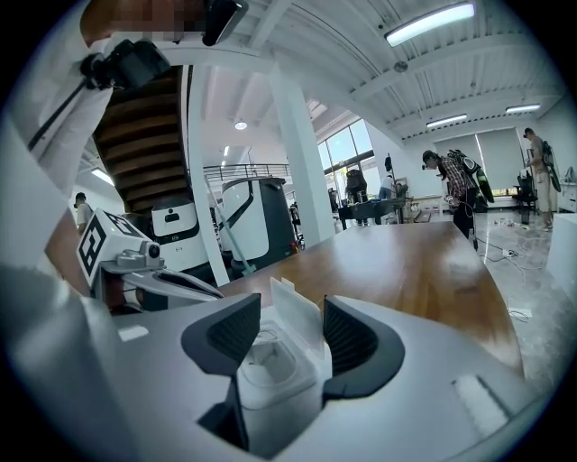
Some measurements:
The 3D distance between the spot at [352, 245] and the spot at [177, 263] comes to 1.68 m.
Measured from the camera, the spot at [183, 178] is 1.88 m away.
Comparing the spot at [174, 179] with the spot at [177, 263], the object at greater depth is the spot at [174, 179].
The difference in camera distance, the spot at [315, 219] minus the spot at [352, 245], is 0.60 m.
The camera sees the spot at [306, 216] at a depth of 1.19 m.
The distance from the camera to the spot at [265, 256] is 1.32 m.
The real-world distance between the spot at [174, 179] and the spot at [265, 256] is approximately 2.08 m.
